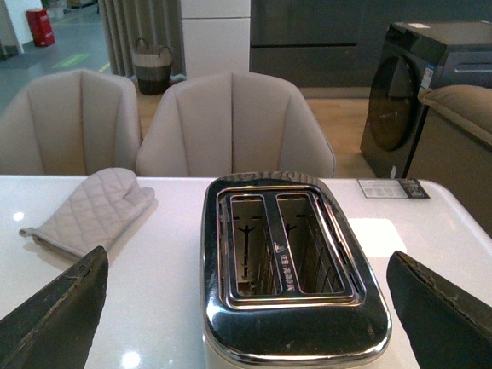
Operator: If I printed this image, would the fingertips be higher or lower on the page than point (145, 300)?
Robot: Higher
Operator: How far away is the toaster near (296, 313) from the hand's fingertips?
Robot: Approximately 18.8cm
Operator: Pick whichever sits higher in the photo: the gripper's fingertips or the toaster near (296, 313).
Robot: The gripper's fingertips
